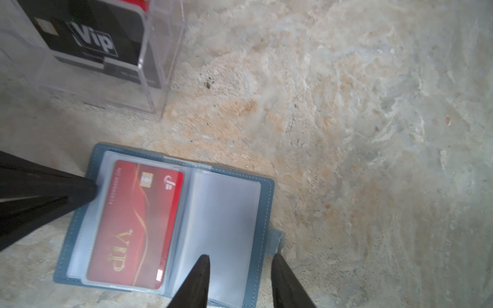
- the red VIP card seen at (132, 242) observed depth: 13.4 cm.
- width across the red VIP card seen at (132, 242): 5.5 cm.
